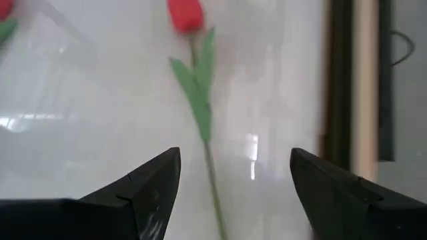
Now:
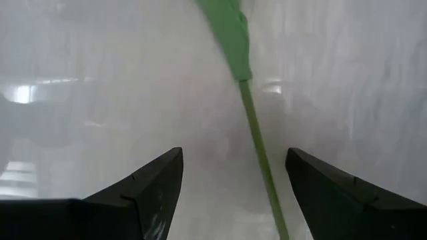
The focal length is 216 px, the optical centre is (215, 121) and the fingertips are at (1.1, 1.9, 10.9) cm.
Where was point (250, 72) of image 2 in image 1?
[210, 134]
